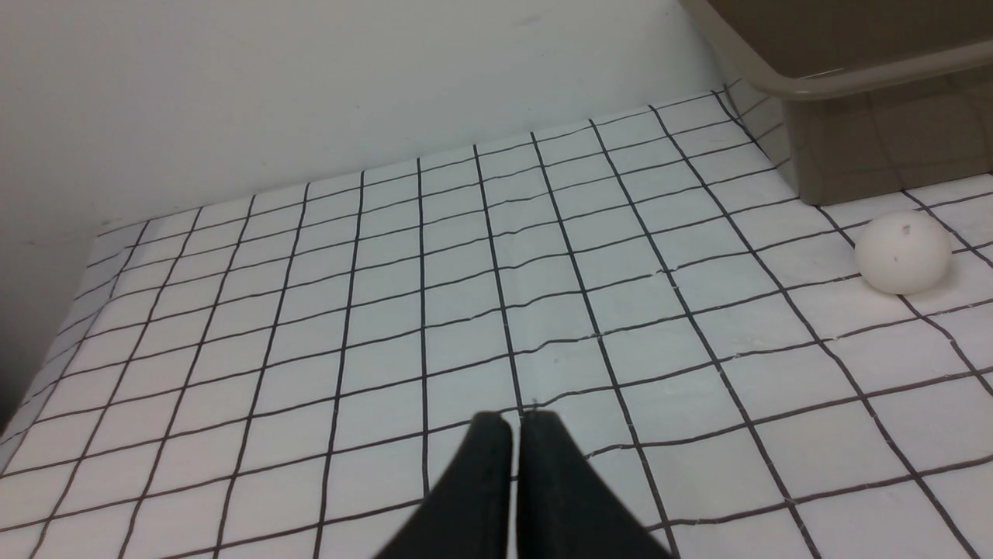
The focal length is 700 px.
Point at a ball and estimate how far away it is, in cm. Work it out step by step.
Location: (901, 245)
Endpoints: (903, 212), (903, 293)
Span in the image = 293 - 212 = 81 px
True span: about 3.9 cm
Distance from the camera = focal length * true span / span in the image = 700 * 3.9 / 81 = 33.7 cm
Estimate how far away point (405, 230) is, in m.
0.507
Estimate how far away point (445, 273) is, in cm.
45.3
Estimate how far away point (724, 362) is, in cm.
33.9
